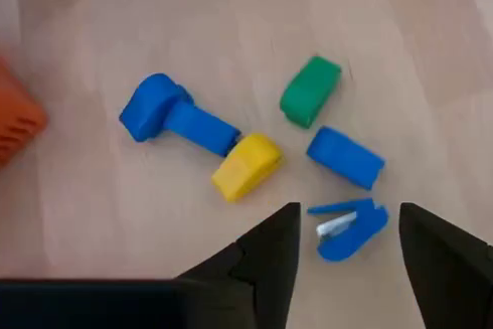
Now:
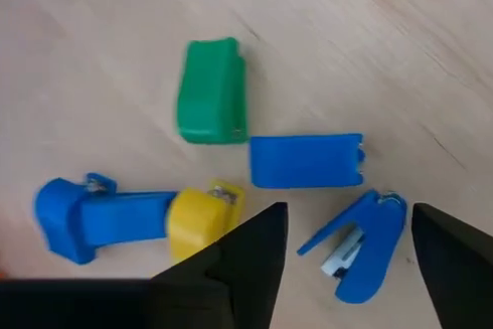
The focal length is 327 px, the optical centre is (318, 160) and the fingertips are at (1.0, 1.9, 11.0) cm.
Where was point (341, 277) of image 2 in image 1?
[326, 240]
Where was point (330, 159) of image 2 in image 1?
[362, 164]
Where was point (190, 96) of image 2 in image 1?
[300, 84]
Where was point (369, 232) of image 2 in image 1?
[360, 220]
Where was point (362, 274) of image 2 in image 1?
[344, 241]
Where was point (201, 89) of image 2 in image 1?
[308, 84]
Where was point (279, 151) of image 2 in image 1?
[335, 143]
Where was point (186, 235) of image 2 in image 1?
[242, 161]
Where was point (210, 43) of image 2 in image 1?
[326, 63]
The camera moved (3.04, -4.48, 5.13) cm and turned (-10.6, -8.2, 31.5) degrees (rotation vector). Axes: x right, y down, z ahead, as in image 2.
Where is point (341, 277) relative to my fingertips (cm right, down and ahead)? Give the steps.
In image 1: (326, 240)
Lens distortion: small
Corrected for the turn = (326, 240) rotated by (10.6, 8.2, -31.5) degrees = (395, 153)
Shift in y = 153 - 277 = -124 px
Pixels from centre = 153 - 160 = -7 px
Depth = (focal length * move down - pixels from centre * move ahead) / shift = (327 * (-4.48) - (-7) * 5.13) / (-124) = (-1464.96 - (-35.91)) / (-124) = -1429.05 / (-124) = 11.5 cm
Right of the camera = (x - centre x) * depth / focal length = (341 - 318) * 11.5 / 327 = 0.8 cm
Down from the camera = (y - centre y) * depth / focal length = (277 - 160) * 11.5 / 327 = 4.1 cm
From the fingertips = (right, down, depth) - fingertips = (0.8, 4.1, 11.5) - (1.0, 1.9, 11.0) = (-0.2, 2.2, 0.5) cm
Is that point where the fingertips would close? no
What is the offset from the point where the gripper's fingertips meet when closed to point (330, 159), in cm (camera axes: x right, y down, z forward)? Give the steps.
In image 1: (362, 164)
Lens distortion: small
Corrected for the turn = (362, 164) rotated by (10.6, 8.2, -31.5) degrees = (389, 67)
Shift in y = 67 - 159 = -92 px
Pixels from centre = 67 - 160 = -93 px
Depth = (focal length * move down - pixels from centre * move ahead) / shift = (327 * (-4.48) - (-93) * 5.13) / (-92) = (-1464.96 - (-477.09)) / (-92) = -987.87 / (-92) = 10.7 cm
Right of the camera = (x - centre x) * depth / focal length = (330 - 318) * 10.7 / 327 = 0.4 cm
Down from the camera = (y - centre y) * depth / focal length = (159 - 160) * 10.7 / 327 = 0.0 cm
From the fingertips = (right, down, depth) - fingertips = (0.4, 0.0, 10.7) - (1.0, 1.9, 11.0) = (-0.6, -1.9, -0.3) cm
Is that point where the fingertips would close? no
